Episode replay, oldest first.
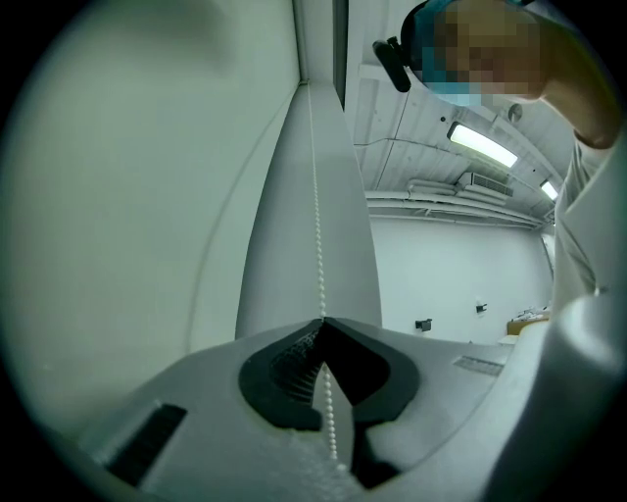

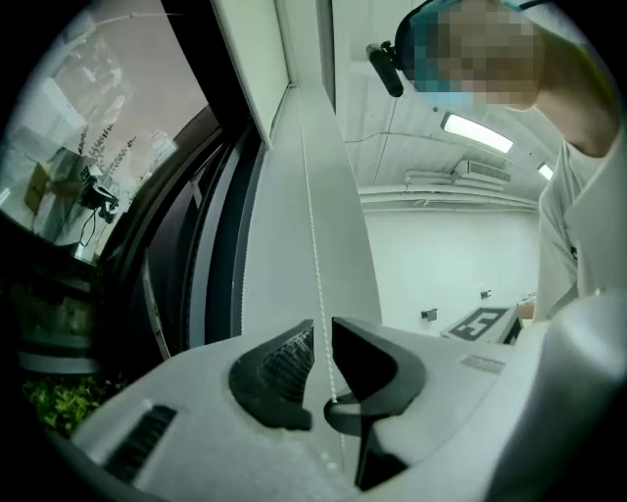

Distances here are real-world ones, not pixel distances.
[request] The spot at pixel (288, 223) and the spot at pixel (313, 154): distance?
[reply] approx 8.3in
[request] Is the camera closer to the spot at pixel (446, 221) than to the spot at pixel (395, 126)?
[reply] No.
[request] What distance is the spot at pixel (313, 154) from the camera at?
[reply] Roughly 13.4in from the viewpoint.
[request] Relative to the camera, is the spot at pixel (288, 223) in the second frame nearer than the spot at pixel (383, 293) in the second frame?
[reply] Yes.
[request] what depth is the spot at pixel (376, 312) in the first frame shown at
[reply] The depth is 7.1in.
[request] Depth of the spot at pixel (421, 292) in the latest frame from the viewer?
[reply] Maybe 62.0in.
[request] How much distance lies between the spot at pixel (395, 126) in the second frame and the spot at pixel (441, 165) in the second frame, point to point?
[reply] Straight line: 37.4in.
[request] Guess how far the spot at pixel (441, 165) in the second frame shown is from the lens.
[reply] The spot at pixel (441, 165) in the second frame shown sits about 58.3in away.
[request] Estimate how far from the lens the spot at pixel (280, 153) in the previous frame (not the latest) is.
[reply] The spot at pixel (280, 153) in the previous frame (not the latest) sits about 12.3in away.
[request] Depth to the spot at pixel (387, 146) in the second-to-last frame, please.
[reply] I'd estimate 52.3in.
